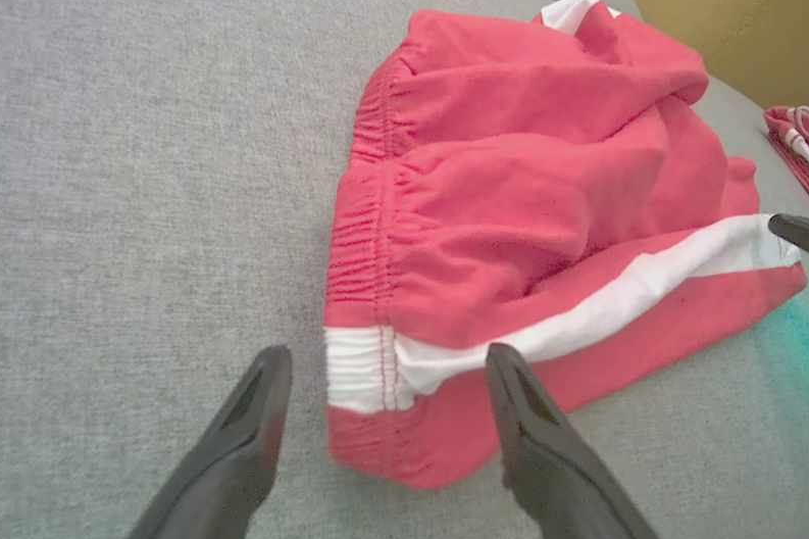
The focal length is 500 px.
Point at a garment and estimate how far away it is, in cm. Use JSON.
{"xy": [551, 225], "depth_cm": 14.1}
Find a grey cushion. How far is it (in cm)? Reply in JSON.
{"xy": [43, 107], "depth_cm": 15.0}
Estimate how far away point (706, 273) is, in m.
0.239
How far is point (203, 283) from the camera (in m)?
0.147
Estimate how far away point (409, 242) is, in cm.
12.0
